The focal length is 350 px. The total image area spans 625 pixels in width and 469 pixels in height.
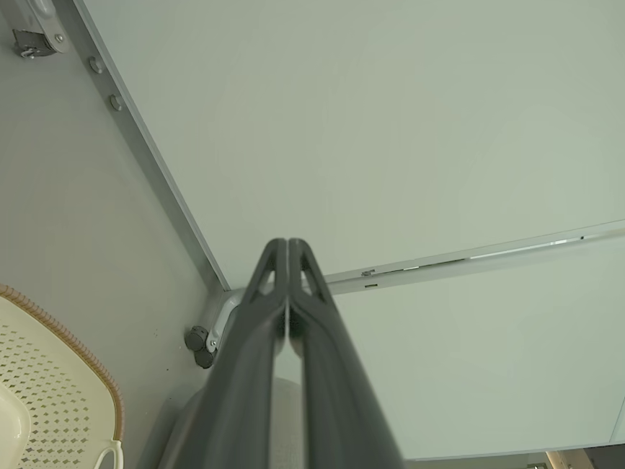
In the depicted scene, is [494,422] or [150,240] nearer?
[150,240]

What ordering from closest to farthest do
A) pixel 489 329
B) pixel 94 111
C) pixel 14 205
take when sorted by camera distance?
pixel 14 205 < pixel 94 111 < pixel 489 329

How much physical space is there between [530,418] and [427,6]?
1369 mm

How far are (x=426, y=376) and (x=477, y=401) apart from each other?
23.0 centimetres

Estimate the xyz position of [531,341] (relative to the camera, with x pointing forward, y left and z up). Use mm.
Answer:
(1091, -644, -315)

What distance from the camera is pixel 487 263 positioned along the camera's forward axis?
3.095 ft

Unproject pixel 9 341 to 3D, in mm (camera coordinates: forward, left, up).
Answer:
(374, 356, -127)

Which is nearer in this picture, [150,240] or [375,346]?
[150,240]

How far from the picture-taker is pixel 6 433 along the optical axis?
419 mm

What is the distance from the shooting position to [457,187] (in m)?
0.829

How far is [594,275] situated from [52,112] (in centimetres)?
130.0

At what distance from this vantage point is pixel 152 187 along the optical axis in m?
0.867

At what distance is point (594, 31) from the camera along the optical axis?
647 mm

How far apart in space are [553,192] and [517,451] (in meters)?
1.071

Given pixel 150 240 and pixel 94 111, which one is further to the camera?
pixel 150 240

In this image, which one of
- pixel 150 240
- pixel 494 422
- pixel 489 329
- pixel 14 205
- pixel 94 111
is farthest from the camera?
pixel 494 422

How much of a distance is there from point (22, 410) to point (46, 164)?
0.398 meters

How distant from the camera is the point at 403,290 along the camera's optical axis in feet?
3.275

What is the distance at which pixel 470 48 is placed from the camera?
0.669m

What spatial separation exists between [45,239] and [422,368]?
1.100 meters

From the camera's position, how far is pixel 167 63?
2.255ft

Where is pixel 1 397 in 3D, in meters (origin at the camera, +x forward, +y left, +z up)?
(0.417, 0.411, -0.218)

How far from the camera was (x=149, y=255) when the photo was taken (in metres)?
0.807
